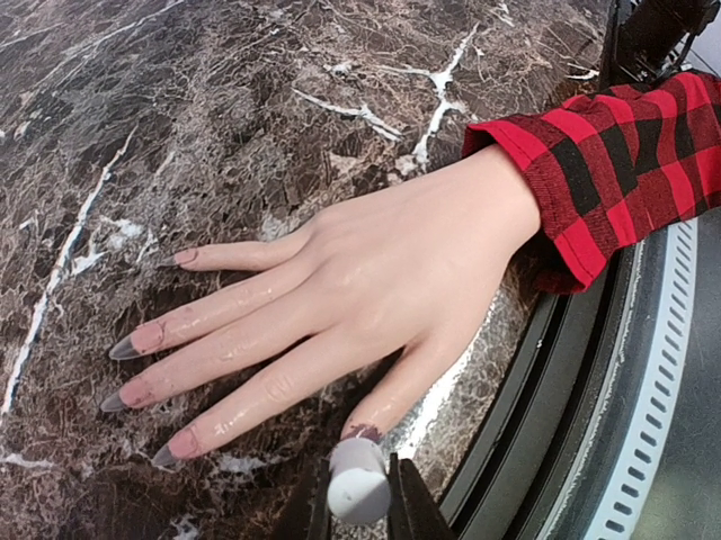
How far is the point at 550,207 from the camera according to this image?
0.529 feet

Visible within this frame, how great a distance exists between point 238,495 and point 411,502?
4.05 inches

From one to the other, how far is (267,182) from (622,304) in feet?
0.703

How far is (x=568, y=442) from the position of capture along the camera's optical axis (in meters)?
0.160

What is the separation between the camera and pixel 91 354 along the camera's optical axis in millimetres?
149

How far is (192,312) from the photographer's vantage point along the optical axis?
136 millimetres

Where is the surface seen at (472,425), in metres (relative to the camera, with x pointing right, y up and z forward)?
(0.055, -0.070, 0.161)

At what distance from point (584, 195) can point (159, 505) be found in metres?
0.244

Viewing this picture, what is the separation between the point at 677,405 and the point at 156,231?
1.049 feet

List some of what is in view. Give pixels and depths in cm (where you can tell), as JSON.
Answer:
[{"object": "white brush cap", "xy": [358, 483], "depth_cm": 7.9}, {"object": "thumbnail", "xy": [366, 432]}, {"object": "red-and-black plaid sleeve", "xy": [614, 146], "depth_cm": 17.2}, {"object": "white perforated strip", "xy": [665, 372], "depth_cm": 17.9}]

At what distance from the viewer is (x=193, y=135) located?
195 millimetres

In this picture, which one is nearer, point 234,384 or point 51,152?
point 234,384

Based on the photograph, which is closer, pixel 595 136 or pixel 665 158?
pixel 595 136

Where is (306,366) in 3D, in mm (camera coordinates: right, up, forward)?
(-16, -34, 135)

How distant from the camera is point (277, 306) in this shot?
142 millimetres

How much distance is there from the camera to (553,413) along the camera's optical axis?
166 millimetres

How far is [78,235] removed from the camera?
0.167 metres

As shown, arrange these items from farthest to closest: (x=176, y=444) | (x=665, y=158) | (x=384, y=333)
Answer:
(x=665, y=158), (x=384, y=333), (x=176, y=444)
